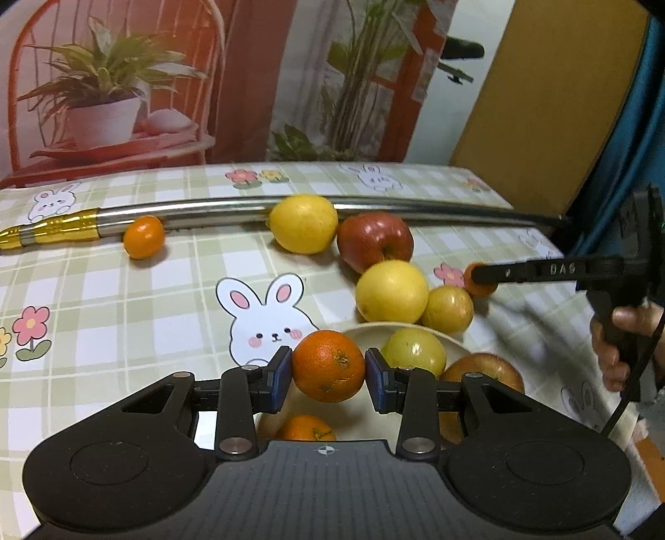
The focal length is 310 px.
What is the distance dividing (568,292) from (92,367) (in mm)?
568

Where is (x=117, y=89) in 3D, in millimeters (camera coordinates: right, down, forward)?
(-345, -314, 350)

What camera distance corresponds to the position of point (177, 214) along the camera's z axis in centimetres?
25.8

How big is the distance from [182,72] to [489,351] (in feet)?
1.931

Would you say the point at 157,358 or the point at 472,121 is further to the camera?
the point at 472,121

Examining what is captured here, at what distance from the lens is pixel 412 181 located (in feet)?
1.563

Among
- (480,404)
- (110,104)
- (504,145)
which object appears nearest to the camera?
(480,404)

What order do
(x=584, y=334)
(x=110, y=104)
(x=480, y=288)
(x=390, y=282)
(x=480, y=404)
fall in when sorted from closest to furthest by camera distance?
(x=480, y=404), (x=390, y=282), (x=480, y=288), (x=584, y=334), (x=110, y=104)

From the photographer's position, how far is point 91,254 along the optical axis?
0.223 meters

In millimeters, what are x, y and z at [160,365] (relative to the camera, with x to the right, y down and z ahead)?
(-112, 57, 181)

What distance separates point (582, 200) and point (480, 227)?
40.3cm

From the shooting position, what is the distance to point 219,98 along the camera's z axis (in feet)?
1.536

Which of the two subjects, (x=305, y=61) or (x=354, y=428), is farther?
(x=305, y=61)

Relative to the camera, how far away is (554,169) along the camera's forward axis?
1.693 ft

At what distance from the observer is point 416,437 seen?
6.3 cm

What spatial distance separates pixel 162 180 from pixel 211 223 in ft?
0.424

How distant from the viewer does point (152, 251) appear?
0.758 ft

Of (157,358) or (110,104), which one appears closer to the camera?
(157,358)

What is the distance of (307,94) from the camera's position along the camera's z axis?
536 millimetres

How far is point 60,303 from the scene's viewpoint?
7.18 inches

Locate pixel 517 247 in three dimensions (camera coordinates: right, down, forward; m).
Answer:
(0.293, -0.051, 0.414)

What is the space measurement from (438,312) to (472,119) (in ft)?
1.831

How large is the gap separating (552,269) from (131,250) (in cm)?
33.1
